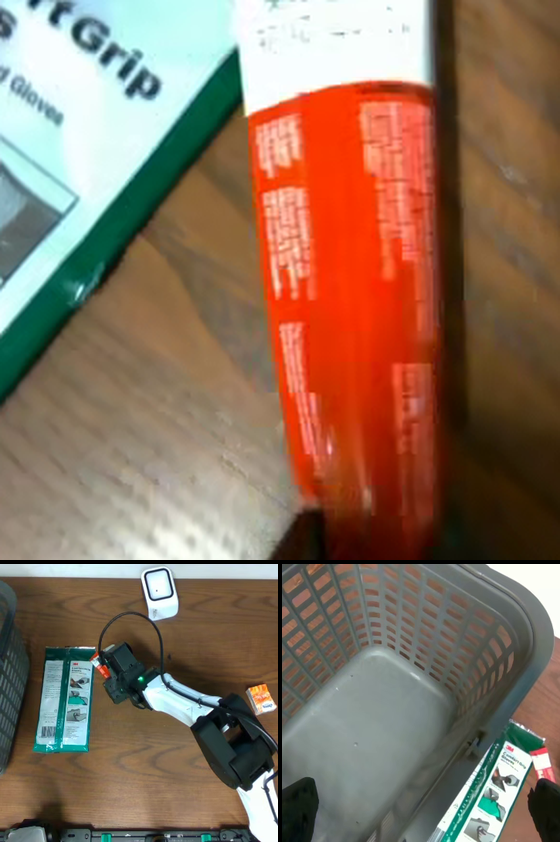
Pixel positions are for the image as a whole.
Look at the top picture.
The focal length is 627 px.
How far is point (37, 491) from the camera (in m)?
0.102
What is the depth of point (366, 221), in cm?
8.2
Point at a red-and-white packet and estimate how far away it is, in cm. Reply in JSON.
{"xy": [345, 321], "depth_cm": 8.2}
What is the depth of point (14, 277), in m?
0.098
